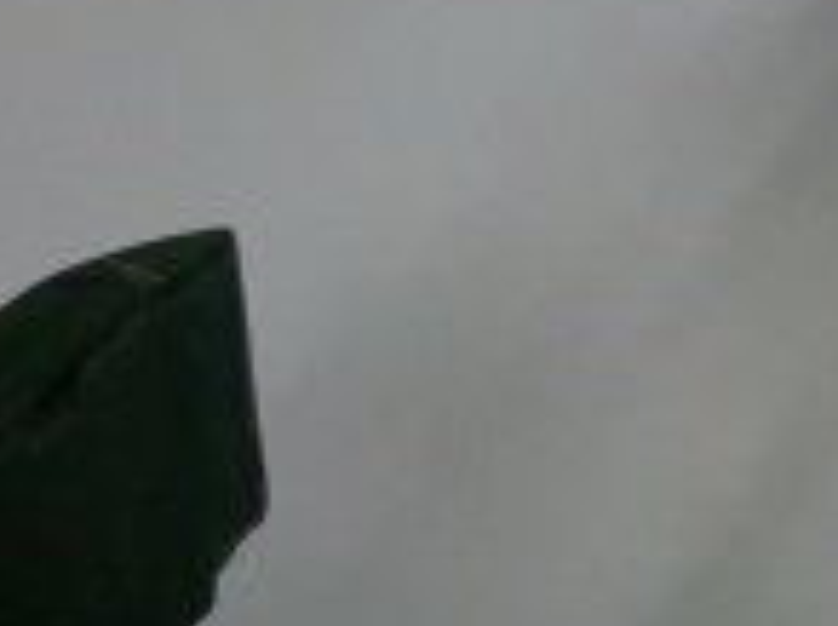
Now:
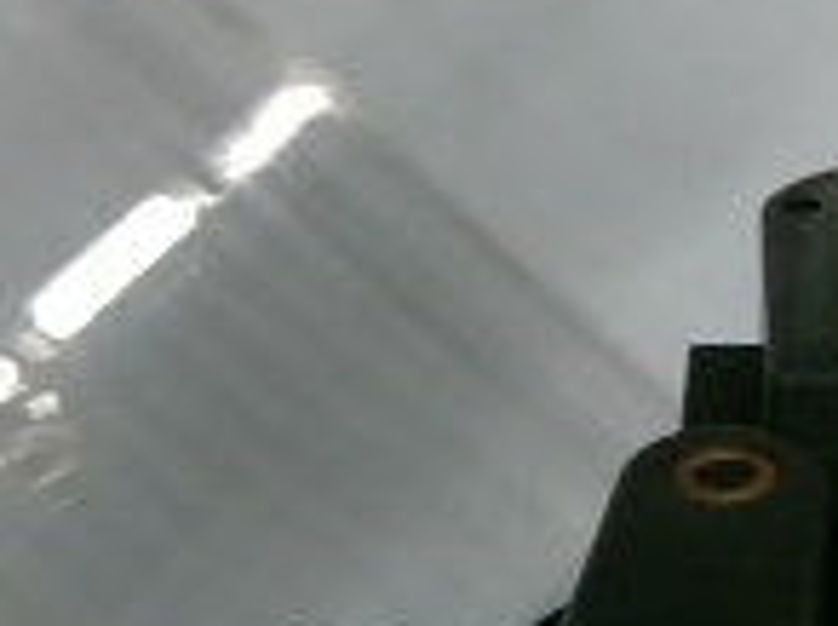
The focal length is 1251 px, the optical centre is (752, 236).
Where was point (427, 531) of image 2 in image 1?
out of view
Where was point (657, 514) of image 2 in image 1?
on the gripper
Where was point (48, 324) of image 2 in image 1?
out of view
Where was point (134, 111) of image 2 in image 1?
out of view
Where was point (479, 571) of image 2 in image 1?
out of view
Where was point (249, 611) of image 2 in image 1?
out of view
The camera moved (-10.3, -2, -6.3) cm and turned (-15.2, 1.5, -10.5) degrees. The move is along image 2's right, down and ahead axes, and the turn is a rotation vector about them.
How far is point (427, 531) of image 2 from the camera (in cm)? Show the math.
In image 1: out of view, so can't triangulate
Depth by eye: about 25.9 cm
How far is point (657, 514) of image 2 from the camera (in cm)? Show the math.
In image 1: it moves with the camera, so can't triangulate
Depth by eye: about 7.1 cm
